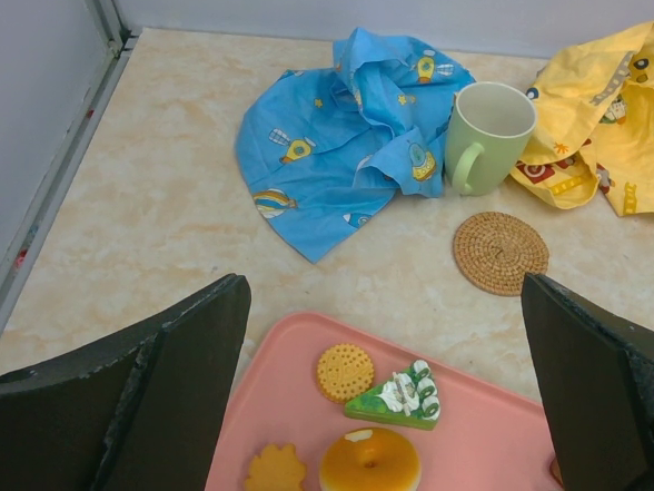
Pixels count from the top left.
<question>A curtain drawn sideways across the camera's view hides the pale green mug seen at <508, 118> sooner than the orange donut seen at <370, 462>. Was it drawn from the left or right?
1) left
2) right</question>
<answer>2</answer>
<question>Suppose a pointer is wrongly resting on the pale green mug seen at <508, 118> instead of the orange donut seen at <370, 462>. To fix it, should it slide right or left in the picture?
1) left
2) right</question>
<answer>1</answer>
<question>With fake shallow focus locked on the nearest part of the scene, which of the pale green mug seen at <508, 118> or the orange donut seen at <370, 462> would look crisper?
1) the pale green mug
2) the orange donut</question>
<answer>2</answer>
